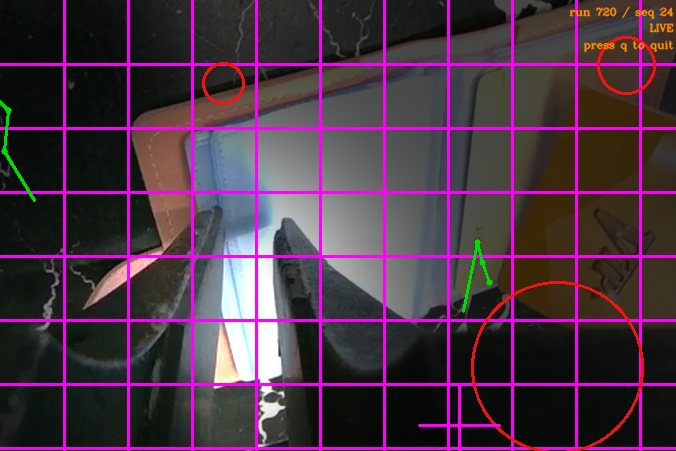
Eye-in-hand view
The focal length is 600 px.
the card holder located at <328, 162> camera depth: 16.0 centimeters
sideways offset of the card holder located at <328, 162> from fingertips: 2.2 centimeters to the right
